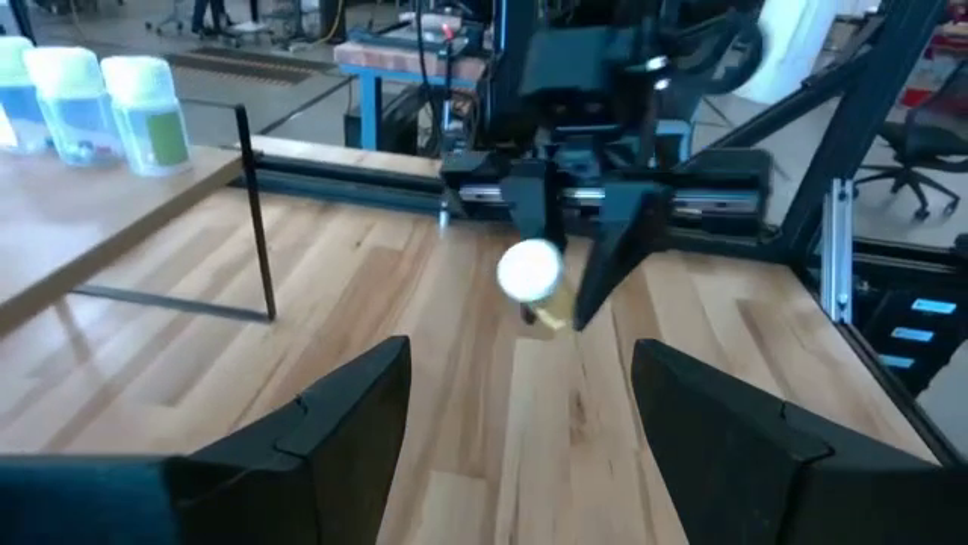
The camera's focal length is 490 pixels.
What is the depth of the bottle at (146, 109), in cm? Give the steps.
Physical span ≈ 6.6 cm
Edge pixels: (133, 56), (163, 174)
Span in pixels = √((163 - 133)² + (174 - 56)²) = 122 px
Distance from the camera = focal length × physical span / span in pixels = 490 × 6.6 / 122 = 26.5 cm
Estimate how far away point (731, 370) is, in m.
0.424
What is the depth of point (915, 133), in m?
2.995
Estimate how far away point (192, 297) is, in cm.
43.2
